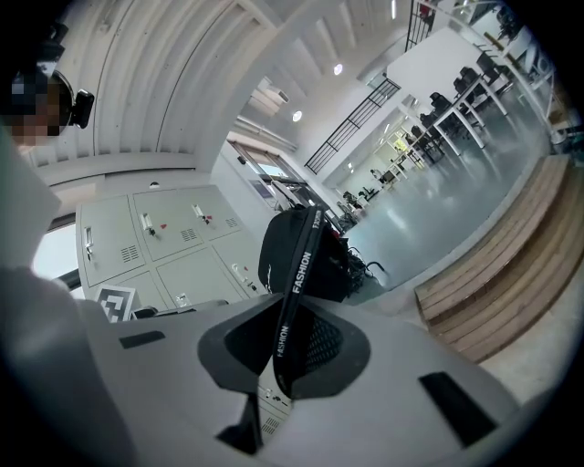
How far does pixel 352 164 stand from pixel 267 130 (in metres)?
4.49

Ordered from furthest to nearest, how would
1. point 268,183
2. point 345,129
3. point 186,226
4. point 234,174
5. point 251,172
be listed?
point 345,129, point 268,183, point 251,172, point 234,174, point 186,226

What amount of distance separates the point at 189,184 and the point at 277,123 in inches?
217.27

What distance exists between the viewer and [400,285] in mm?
921

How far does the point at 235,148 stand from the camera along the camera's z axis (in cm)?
377.0

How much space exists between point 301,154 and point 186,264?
7.28m

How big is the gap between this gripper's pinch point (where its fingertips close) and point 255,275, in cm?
67.1

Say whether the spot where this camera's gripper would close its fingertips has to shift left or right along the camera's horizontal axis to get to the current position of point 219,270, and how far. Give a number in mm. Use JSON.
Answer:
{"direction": "left", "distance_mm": 330}

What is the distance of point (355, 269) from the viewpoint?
4.407 feet

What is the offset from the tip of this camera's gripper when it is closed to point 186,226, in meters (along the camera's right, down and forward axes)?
(-0.530, -0.063, 0.519)

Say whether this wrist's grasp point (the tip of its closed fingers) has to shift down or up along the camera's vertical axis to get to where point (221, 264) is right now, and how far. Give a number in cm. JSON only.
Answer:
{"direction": "down", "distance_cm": 12.8}

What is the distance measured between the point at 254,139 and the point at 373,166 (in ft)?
18.83

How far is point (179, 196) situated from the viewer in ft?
2.27

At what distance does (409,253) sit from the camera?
1.19 meters

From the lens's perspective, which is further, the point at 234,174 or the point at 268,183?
the point at 268,183

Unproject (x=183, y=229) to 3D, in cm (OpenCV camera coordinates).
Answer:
(-53.9, 0.4, 60.7)

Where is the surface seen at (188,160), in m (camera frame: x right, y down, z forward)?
(-1.333, -0.908, 1.475)

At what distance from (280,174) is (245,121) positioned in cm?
212.2

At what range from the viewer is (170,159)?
1.27 m

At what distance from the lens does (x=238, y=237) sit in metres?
0.82

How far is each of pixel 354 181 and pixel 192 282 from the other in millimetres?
7782

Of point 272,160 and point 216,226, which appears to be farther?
point 272,160

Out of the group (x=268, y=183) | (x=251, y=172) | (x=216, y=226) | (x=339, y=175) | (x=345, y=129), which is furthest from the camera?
(x=339, y=175)

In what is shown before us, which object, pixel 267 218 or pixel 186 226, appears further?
pixel 267 218

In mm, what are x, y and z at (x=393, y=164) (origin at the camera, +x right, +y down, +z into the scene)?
(4411, -2707, 4699)

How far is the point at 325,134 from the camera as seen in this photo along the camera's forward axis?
563.3 centimetres

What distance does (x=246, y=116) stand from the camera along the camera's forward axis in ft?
12.86
